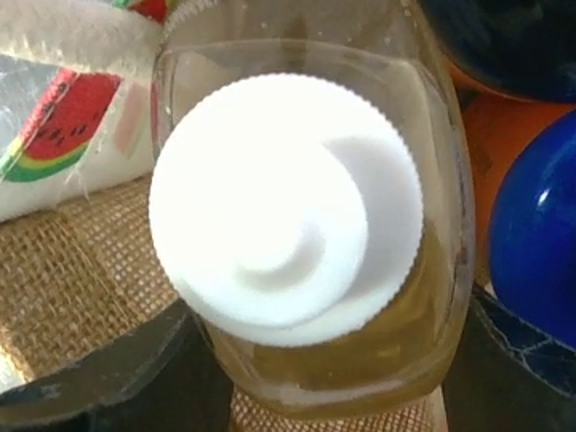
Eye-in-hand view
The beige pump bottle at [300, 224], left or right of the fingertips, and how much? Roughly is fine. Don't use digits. four millimetres to the left
